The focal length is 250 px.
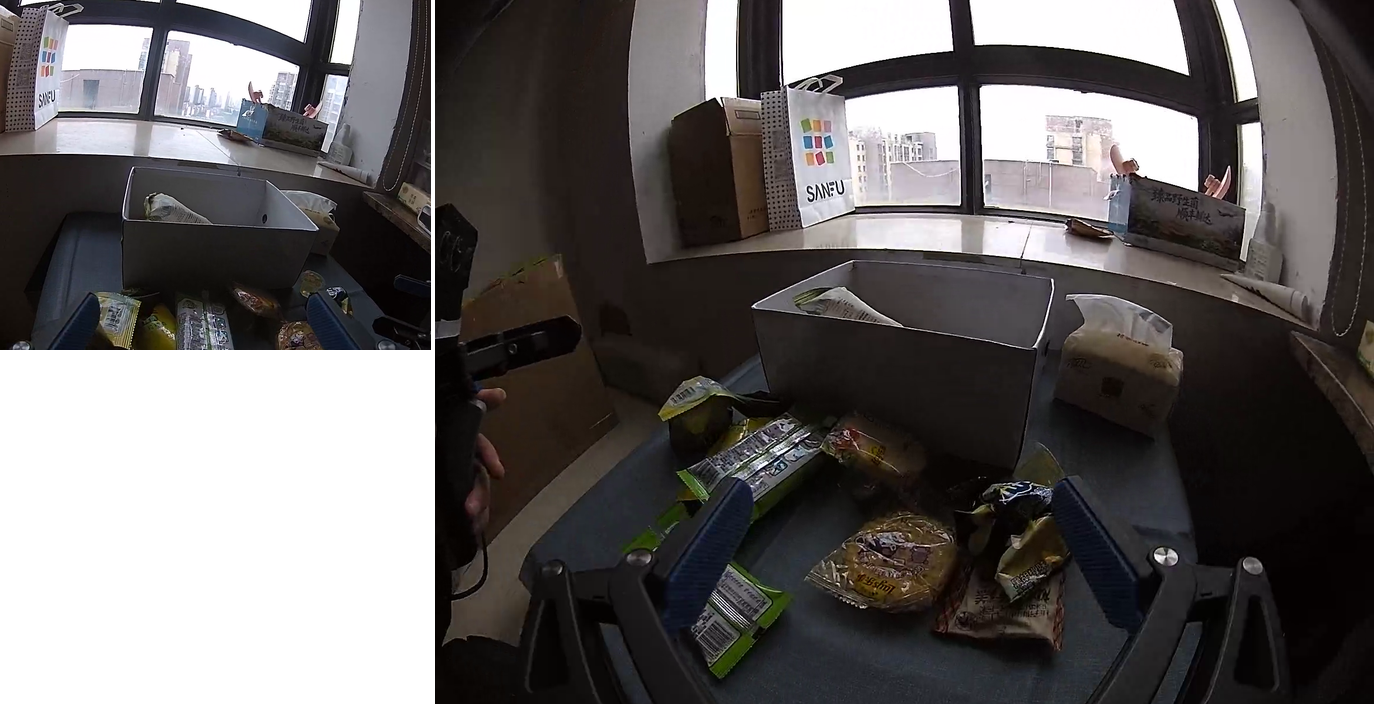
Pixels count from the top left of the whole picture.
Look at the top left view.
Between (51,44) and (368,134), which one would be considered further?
(368,134)

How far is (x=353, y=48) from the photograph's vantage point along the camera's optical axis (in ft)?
2.866

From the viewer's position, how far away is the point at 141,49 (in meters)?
0.927

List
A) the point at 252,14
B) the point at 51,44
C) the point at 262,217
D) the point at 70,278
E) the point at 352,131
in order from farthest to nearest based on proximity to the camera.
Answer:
the point at 252,14 → the point at 352,131 → the point at 51,44 → the point at 262,217 → the point at 70,278

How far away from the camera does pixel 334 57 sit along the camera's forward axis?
1058 mm

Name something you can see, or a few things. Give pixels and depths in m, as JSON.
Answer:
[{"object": "printed box", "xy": [286, 126], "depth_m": 0.930}, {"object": "round yellow cake", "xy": [300, 349], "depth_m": 0.251}, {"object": "white paper bag", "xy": [39, 67], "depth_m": 0.589}, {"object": "white open box", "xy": [218, 259], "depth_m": 0.330}, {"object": "green pack", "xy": [205, 339], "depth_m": 0.227}]

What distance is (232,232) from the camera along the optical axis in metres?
0.321

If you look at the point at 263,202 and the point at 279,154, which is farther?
the point at 279,154

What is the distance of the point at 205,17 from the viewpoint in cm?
91.9

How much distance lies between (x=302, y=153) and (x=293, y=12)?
28.63 inches

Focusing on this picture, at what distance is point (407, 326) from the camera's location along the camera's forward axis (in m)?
0.135

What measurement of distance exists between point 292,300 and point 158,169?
13.43 inches

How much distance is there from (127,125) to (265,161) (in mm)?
476

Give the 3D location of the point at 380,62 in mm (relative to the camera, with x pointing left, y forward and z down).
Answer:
(-625, 754, -468)

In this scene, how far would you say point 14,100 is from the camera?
0.556 m

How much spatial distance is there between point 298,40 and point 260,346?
1.241 meters

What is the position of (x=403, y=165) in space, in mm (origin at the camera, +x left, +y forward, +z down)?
(-690, 743, -72)

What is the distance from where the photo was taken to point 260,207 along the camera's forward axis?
0.553 metres
